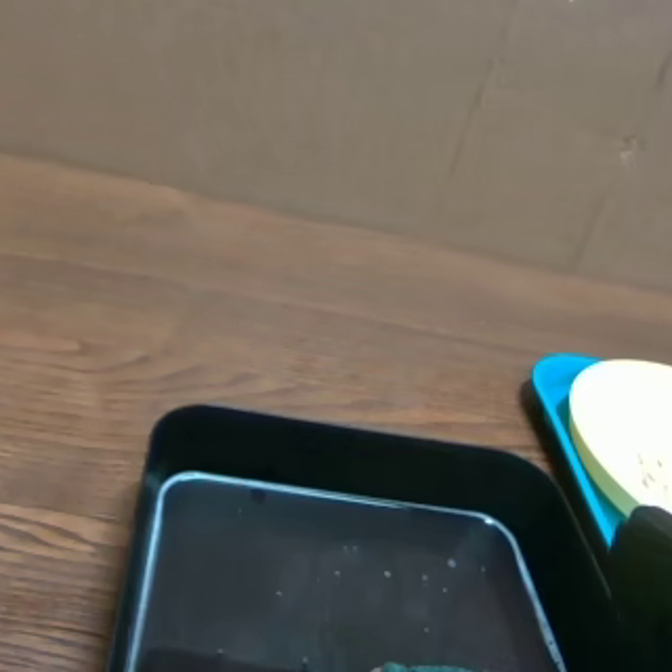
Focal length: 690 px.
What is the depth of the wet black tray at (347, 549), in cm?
29.5
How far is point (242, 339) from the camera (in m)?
0.43
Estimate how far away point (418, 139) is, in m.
0.59
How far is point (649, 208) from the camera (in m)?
0.62
